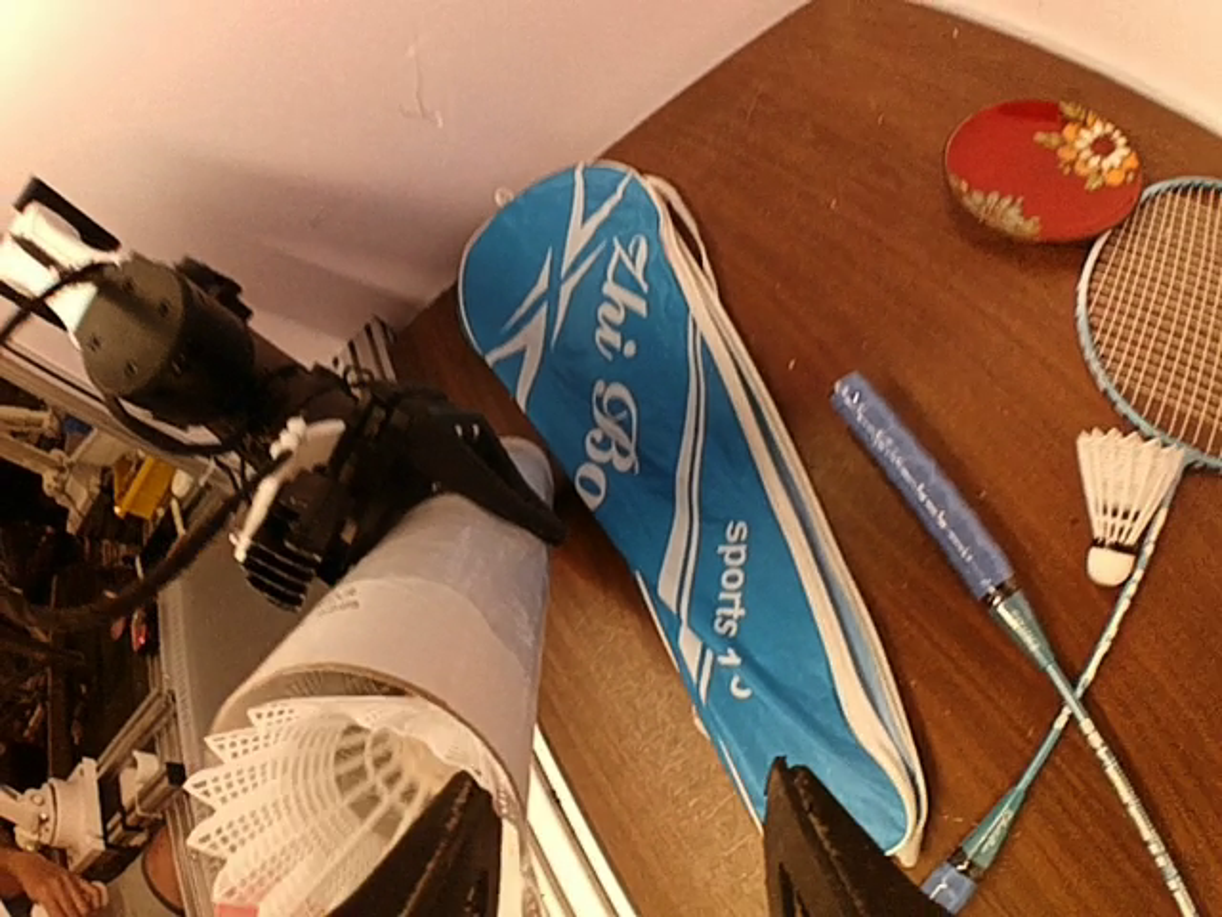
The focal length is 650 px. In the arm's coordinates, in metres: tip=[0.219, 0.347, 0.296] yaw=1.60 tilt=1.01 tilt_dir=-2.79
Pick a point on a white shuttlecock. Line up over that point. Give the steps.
White shuttlecock: pixel (1131, 469)
Spot straight below the gripper: (862, 780)
Offset right in the picture ≈ 0.176 m
Offset up in the picture ≈ 0.125 m
Picture right, in the arm's axes = (cos(yaw), sin(yaw)) = (cos(1.60), sin(1.60)) = (-0.029, 1.000)
Picture up, in the arm's axes = (-sin(yaw), cos(yaw)) = (-1.000, -0.029)
Move = offset right × picture right + offset up × picture up = 0.176 × (-0.029, 1.000) + 0.125 × (-1.000, -0.029) = (-0.130, 0.172) m
New position = tip + move = (0.219, 0.347) + (-0.130, 0.172) = (0.089, 0.519) m
Length of the move = √((-0.130)² + 0.172²) = 0.216 m
Lined up already (within 0.02 m)? 0.216 ≥ 0.02, so no
